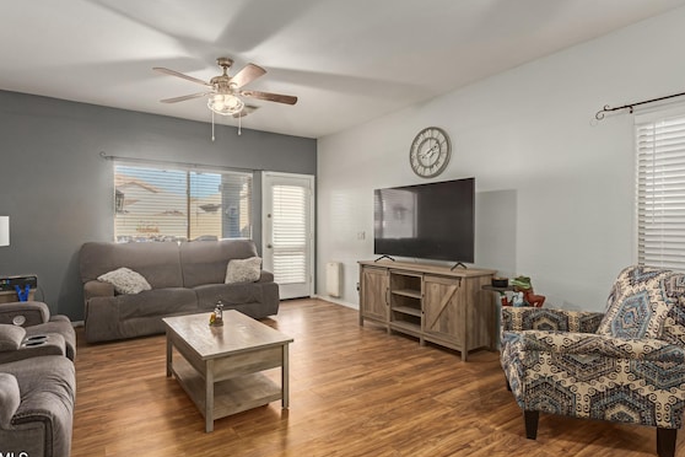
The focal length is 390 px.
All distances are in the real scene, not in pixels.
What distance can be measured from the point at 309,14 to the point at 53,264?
4170 millimetres

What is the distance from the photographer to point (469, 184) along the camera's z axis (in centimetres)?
375

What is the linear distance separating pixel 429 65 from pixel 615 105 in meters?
1.55

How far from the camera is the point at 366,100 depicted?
4.62 metres

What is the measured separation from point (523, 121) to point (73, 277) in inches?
210

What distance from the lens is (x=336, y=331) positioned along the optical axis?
4.53 meters

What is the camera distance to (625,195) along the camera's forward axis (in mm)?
2990

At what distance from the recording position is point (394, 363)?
3532 millimetres

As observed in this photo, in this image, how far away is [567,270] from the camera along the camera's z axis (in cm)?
335

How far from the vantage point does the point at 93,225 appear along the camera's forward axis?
4.78 m

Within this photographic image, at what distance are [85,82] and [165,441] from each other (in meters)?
3.68

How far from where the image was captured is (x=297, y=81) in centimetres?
402

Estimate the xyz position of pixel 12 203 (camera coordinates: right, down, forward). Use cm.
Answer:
(-374, -29, 430)

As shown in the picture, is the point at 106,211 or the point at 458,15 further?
the point at 106,211

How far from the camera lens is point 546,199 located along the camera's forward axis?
11.5 ft

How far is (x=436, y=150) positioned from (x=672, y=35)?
7.19 feet

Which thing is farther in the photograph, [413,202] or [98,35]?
[413,202]

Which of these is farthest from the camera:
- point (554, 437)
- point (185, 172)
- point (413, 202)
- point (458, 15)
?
point (185, 172)

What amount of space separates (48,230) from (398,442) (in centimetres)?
458

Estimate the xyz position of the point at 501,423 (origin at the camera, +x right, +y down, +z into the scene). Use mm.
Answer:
(991, 1214, 2477)

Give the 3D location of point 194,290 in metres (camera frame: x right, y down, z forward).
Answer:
(-1.75, 0.73, 4.56)

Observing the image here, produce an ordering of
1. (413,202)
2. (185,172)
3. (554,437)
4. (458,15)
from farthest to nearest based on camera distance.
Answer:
(185,172), (413,202), (458,15), (554,437)

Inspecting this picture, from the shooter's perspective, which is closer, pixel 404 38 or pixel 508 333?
pixel 508 333
